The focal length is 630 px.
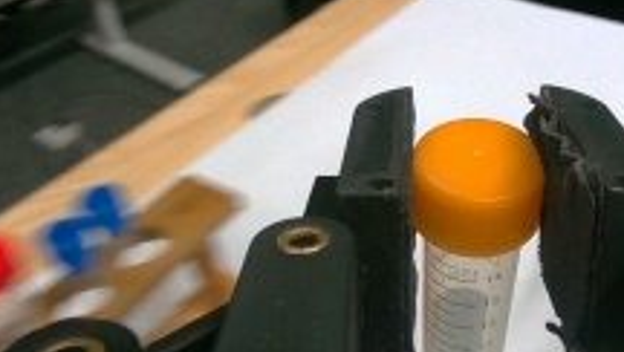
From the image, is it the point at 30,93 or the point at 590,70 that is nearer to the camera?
the point at 590,70

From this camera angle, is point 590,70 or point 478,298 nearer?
point 478,298

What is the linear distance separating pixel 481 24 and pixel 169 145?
0.988 ft

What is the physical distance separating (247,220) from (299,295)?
1.174 ft

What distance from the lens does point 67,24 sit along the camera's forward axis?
6.737 ft

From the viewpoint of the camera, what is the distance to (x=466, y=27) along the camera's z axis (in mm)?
572

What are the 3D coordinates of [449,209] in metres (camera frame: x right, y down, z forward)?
(0.020, 0.005, 0.088)

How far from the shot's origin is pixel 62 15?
2.105m

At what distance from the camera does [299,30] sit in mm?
647

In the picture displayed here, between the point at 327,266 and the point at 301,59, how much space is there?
547mm

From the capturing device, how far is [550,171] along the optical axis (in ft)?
0.287

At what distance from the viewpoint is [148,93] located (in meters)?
1.699

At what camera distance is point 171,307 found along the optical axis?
1.185 ft

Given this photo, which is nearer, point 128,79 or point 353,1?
point 353,1

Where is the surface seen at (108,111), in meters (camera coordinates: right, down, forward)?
(-0.499, -0.167, 1.662)

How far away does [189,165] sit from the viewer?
468 millimetres

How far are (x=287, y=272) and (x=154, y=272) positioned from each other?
0.736 feet

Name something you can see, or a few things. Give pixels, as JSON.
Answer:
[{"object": "clear graduated tube", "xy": [466, 336]}]
